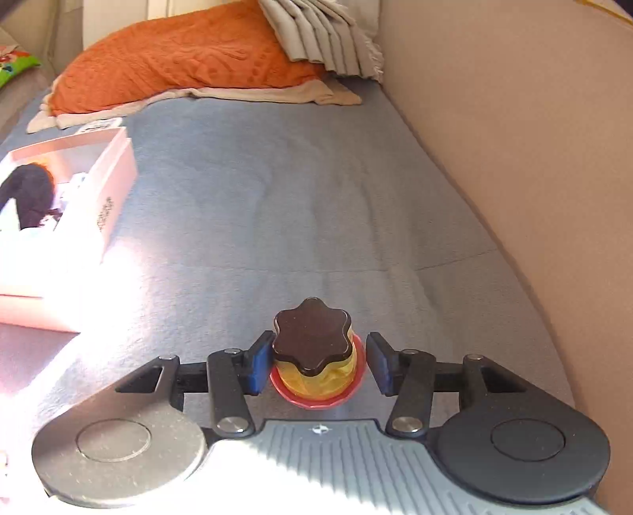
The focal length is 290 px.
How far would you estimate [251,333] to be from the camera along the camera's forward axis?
19.2 centimetres

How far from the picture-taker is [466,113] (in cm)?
31.1

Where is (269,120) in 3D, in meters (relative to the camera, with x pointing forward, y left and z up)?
(0.383, 0.074, 0.213)

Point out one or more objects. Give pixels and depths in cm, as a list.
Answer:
- grey-blue textured bed cover [296, 178]: 30.3 cm
- orange knitted cushion [186, 56]: 39.1 cm

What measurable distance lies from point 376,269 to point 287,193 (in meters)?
0.117

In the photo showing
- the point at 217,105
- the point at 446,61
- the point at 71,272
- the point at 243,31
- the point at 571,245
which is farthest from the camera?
the point at 243,31

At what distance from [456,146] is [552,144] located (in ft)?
0.493

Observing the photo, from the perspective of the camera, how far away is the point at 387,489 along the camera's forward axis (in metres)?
0.040

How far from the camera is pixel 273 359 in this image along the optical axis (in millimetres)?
118

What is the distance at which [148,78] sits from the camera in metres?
0.382

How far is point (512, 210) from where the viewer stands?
26.8cm

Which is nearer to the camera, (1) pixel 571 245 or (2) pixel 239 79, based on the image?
(1) pixel 571 245

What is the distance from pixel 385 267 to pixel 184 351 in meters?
0.170

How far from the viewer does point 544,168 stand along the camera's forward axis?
0.220m

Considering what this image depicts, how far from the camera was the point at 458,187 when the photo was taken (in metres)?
0.347

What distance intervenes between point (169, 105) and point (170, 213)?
276 mm

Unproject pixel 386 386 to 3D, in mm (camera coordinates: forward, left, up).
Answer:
(95, -22, -40)

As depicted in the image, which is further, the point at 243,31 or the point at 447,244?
the point at 243,31
